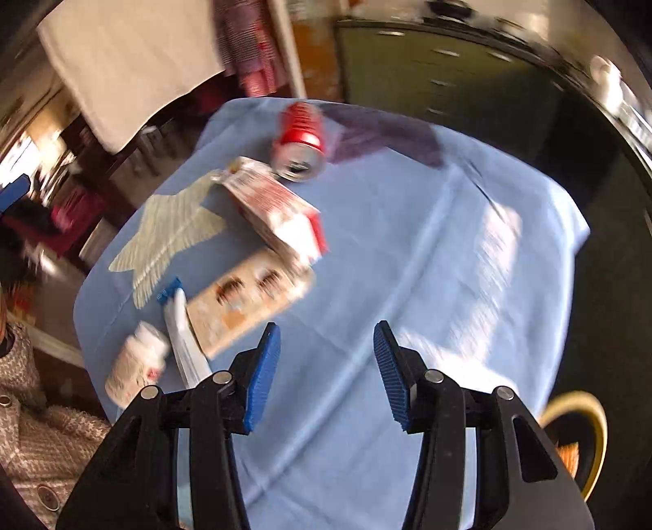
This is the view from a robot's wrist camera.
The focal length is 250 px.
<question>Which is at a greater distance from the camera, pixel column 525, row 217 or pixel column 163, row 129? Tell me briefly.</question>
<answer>Pixel column 163, row 129 is the farther one.</answer>
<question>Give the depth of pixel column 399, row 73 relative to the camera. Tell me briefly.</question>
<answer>I'd estimate 1.155 meters.</answer>
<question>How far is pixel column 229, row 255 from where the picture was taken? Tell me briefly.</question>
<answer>That's 0.256 meters.</answer>
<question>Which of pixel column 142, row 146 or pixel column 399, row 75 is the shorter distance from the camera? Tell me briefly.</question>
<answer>Looks like pixel column 399, row 75.</answer>
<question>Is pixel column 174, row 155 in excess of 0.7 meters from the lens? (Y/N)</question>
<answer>Y</answer>
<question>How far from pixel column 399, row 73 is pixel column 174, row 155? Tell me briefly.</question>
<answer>It's about 1.968 meters.</answer>
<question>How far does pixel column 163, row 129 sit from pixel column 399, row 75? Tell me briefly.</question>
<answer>Estimated: 1.939 meters.</answer>
